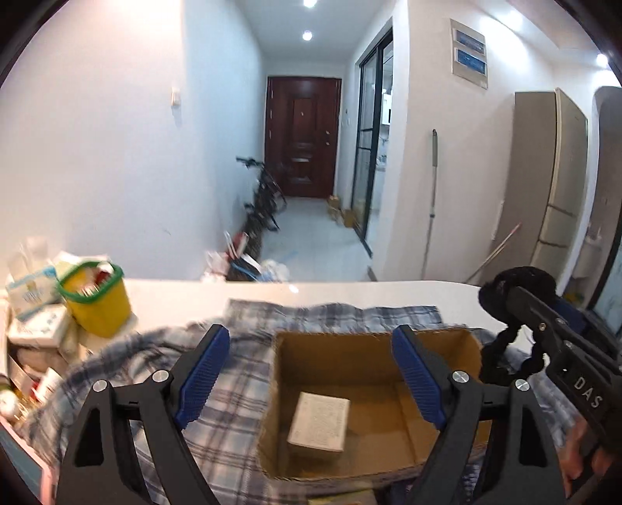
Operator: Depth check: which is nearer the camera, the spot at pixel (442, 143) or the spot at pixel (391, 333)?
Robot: the spot at pixel (391, 333)
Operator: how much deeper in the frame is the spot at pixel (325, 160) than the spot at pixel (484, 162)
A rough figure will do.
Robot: about 2479 mm
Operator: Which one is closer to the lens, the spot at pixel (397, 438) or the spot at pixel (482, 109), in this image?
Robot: the spot at pixel (397, 438)
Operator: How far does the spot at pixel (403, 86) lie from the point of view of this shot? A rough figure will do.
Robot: about 1099 mm
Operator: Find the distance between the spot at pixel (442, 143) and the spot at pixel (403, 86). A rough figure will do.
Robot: about 431 mm
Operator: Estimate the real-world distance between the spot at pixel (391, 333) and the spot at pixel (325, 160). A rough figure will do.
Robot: about 3914 mm
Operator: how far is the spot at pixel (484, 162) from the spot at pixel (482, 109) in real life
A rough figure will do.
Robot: about 390 mm
